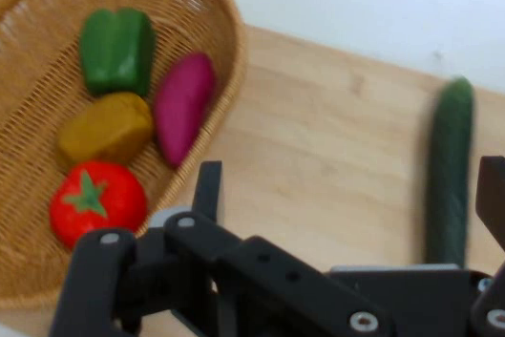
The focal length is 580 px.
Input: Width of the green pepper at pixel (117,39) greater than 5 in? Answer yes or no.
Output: No.
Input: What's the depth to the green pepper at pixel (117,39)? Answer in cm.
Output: 54.0 cm.
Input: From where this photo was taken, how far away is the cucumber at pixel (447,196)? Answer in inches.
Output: 19.4 in.
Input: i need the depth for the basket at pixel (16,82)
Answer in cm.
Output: 59.5 cm.
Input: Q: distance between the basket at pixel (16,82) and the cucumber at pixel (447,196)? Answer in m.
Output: 0.431 m.
